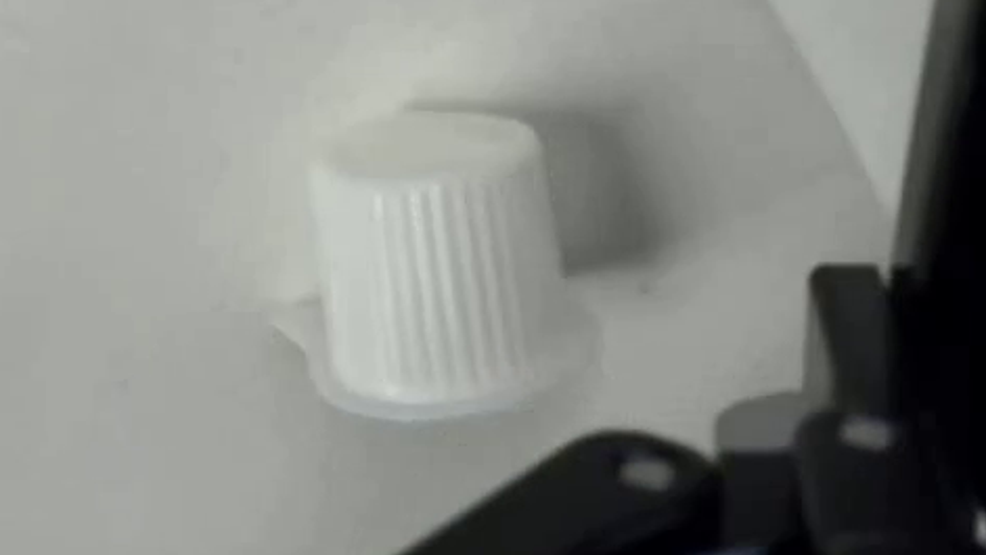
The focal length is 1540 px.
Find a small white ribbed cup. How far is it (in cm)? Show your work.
Location: (461, 329)
Edge pixels: (448, 113), (455, 414)
Size in the image = sqrt((455 - 448)^2 + (414 - 113)^2) = 301 px
Physical size: about 3.7 cm
Depth = focal length * physical size / size in the image = 1540 * 3.7 / 301 = 18.9 cm
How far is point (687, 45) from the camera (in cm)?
19.0
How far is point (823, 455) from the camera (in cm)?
12.5
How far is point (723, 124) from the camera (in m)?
0.196
